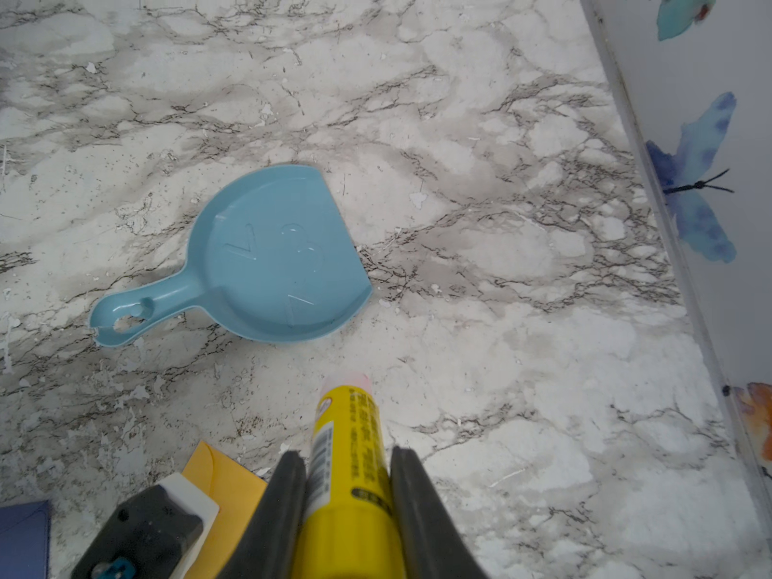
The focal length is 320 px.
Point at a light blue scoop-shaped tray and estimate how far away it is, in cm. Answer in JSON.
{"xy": [271, 272], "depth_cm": 27.8}
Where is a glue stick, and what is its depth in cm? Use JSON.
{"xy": [349, 545], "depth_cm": 6.0}
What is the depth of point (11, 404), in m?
0.25
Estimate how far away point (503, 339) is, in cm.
27.1
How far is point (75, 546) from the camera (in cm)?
23.4
